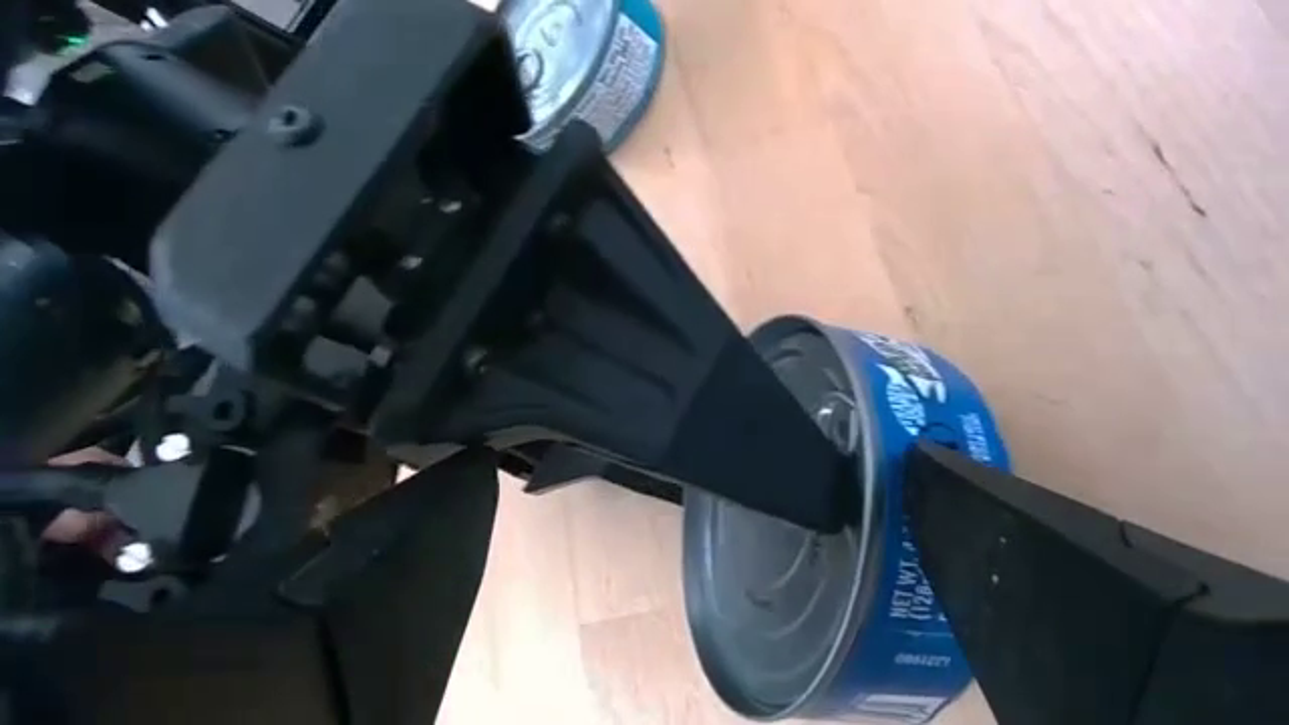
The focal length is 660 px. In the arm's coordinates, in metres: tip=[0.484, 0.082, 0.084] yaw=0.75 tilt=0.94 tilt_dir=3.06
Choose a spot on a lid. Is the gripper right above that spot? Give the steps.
Lid: at (772, 572)
Where the gripper would land: (706, 473)
Gap right in the picture ≈ -0.011 m (measured in the arm's xy plane; from this camera angle, the point appears right of the landing spot)
Gap up in the picture ≈ -0.017 m
Picture right, in the arm's axes = (cos(yaw), sin(yaw)) = (cos(0.75), sin(0.75)) = (0.732, 0.682)
Picture up, in the arm's axes = (-sin(yaw), cos(yaw)) = (-0.682, 0.732)
Move = gap right * picture right + gap up * picture up = -0.011 * (0.732, 0.682) + (-0.017) * (-0.682, 0.732) = (0.004, -0.020) m
Goal = tip + move = (0.484, 0.082) + (0.004, -0.020) = (0.488, 0.062) m
Distance to move = sqrt(0.004^2 + (-0.020)^2) = 0.02040 m
Lined up (within 0.02 m)? 0.02040 >= 0.02, so no
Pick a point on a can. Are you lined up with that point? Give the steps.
Can: at (820, 633)
Where the gripper would land: (706, 473)
Gap right in the picture ≈ 0.002 m
Gap up in the picture ≈ -0.028 m
Picture right, in the arm's axes = (cos(yaw), sin(yaw)) = (cos(0.75), sin(0.75)) = (0.732, 0.682)
Picture up, in the arm's axes = (-sin(yaw), cos(yaw)) = (-0.682, 0.732)
Move = gap right * picture right + gap up * picture up = 0.002 * (0.732, 0.682) + (-0.028) * (-0.682, 0.732) = (0.021, -0.019) m
Goal = tip + move = (0.484, 0.082) + (0.021, -0.019) = (0.505, 0.063) m
Distance to move = sqrt(0.021^2 + (-0.019)^2) = 0.028 m
Lined up (within 0.02 m)? 0.028 >= 0.02, so no
